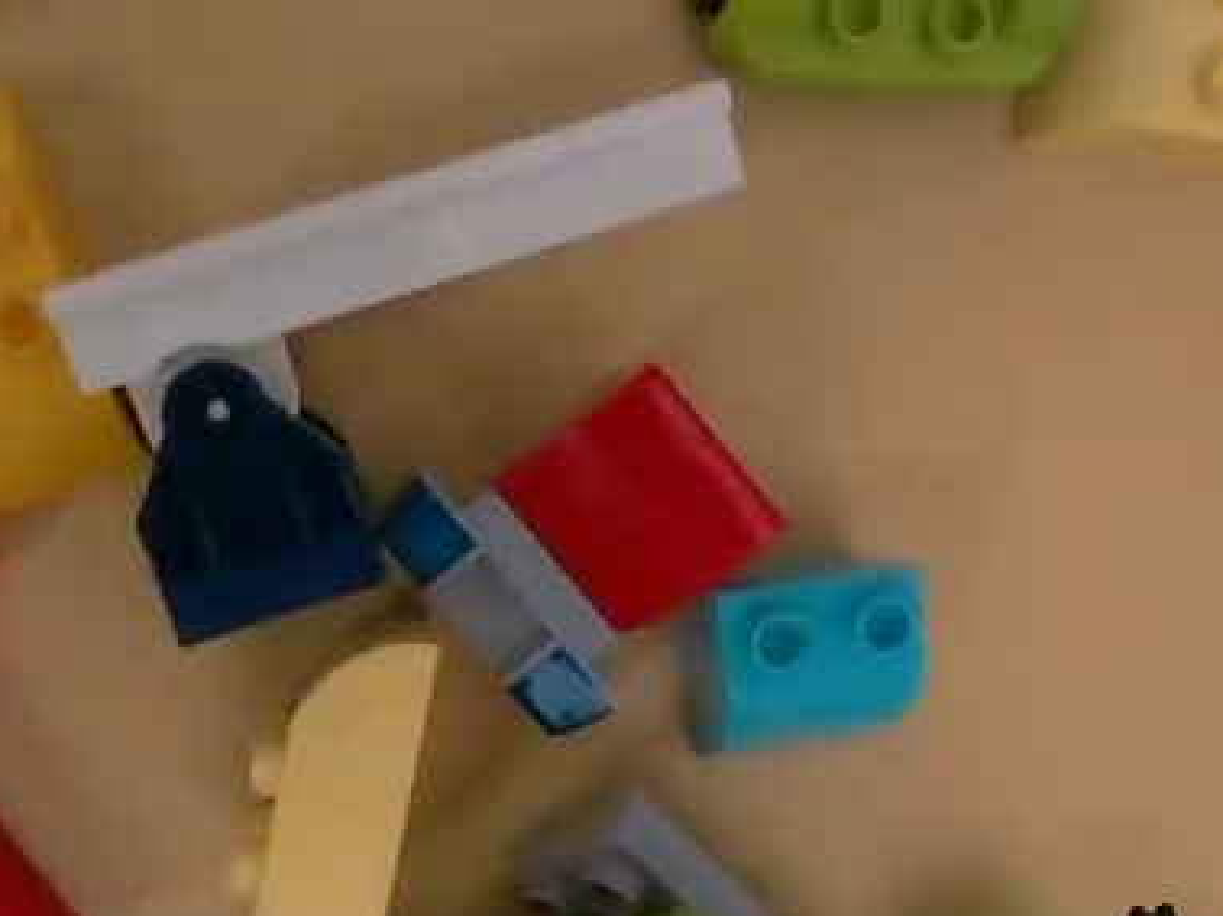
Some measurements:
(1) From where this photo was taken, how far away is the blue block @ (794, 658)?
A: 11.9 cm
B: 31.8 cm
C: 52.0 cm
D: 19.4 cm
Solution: D
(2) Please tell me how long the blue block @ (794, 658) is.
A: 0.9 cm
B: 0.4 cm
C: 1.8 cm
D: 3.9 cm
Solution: D
